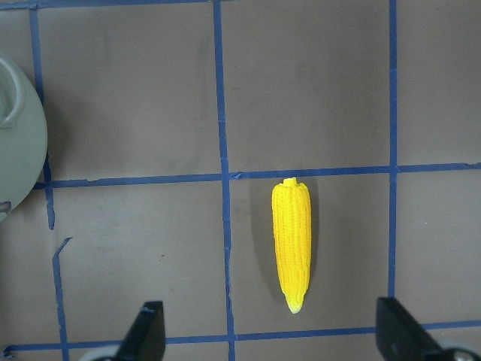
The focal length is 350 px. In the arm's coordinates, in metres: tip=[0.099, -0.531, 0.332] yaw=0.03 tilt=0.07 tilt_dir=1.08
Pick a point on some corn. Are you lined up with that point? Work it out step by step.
Corn: at (292, 244)
Spot straight below the gripper: (245, 212)
Gap right in the picture ≈ 0.059 m
Gap up in the picture ≈ -0.038 m
Picture right, in the arm's axes = (cos(yaw), sin(yaw)) = (cos(0.03), sin(0.03)) = (1.000, 0.030)
Picture up, in the arm's axes = (-sin(yaw), cos(yaw)) = (-0.030, 1.000)
Move = gap right × picture right + gap up × picture up = 0.059 × (1.000, 0.030) + (-0.038) × (-0.030, 1.000) = (0.060, -0.036) m
Goal = tip + move = (0.099, -0.531) + (0.060, -0.036) = (0.159, -0.567) m
Distance to move = √(0.060² + (-0.036)²) = 0.070 m
Lined up (within 0.02 m)? 0.070 ≥ 0.02, so no
